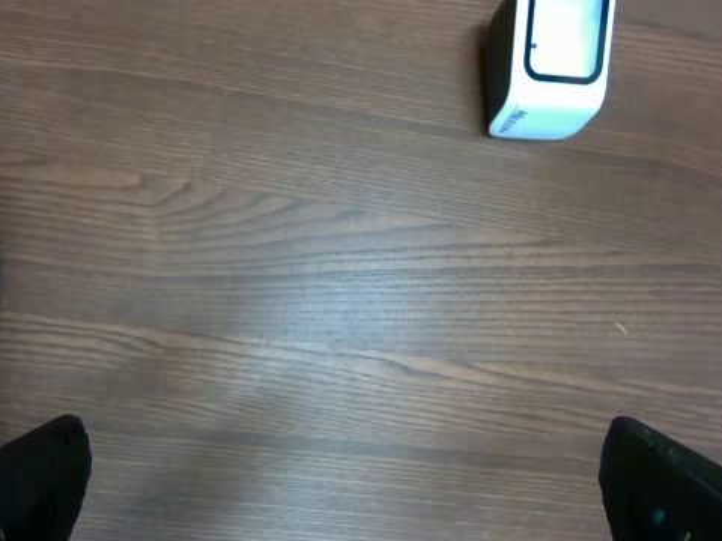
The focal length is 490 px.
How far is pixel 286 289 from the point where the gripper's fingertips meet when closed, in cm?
31.0

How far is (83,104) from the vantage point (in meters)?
0.391

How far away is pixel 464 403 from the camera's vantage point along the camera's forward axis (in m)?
0.414

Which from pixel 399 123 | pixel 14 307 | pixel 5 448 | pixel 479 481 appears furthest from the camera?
pixel 399 123

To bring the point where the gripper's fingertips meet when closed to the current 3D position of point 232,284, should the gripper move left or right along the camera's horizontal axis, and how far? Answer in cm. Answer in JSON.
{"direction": "left", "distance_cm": 9.9}

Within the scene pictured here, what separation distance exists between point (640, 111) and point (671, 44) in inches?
3.79

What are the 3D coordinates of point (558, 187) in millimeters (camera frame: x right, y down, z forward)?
(187, -79, 473)

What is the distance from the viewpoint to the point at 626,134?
501mm

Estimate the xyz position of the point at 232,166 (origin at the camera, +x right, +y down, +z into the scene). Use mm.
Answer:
(-109, -88, 409)

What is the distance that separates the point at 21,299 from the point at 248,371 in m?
0.180

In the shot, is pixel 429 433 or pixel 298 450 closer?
pixel 298 450

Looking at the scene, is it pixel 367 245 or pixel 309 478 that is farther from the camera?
pixel 367 245

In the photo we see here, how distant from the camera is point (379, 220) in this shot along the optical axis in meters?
0.427

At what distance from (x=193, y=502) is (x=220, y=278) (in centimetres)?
17.0

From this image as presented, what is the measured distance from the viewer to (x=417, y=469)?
0.395 m

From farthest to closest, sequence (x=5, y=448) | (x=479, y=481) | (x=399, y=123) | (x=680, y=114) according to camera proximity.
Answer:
(x=680, y=114)
(x=399, y=123)
(x=479, y=481)
(x=5, y=448)

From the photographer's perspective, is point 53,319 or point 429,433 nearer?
point 53,319

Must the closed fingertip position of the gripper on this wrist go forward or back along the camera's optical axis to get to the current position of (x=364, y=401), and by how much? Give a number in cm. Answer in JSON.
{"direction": "forward", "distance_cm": 30.1}

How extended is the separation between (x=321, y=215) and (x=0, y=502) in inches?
14.09

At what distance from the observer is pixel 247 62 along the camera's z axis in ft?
1.407

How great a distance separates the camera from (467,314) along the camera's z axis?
0.429 meters

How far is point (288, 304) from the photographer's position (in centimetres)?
39.7

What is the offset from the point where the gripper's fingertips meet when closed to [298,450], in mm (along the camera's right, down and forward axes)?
(-44, 106, 284)

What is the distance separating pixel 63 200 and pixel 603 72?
1.503 feet

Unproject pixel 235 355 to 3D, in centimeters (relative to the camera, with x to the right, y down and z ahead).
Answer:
(-10.0, 6.7, 38.1)

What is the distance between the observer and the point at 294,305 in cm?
39.8

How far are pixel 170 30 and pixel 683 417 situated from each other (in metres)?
0.578
